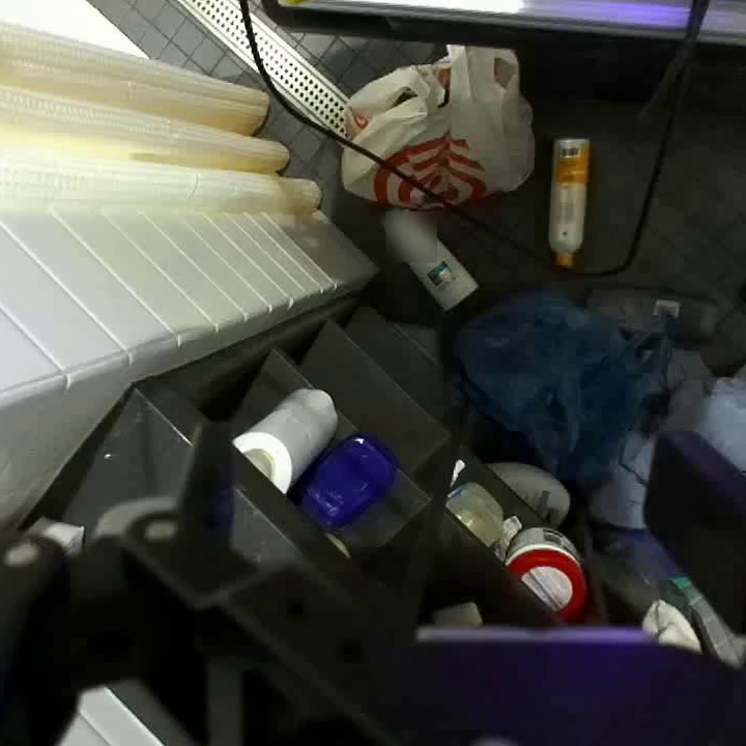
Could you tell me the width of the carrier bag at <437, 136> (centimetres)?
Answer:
Around 26.7 centimetres, I'd say.
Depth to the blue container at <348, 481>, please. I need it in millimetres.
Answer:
It's 820 millimetres away.
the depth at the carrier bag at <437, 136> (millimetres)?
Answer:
Roughly 1132 millimetres from the viewpoint.
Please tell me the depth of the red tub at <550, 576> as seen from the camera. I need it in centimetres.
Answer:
95.1 centimetres or so.
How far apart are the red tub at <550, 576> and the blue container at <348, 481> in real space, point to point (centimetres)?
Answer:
32.3 centimetres
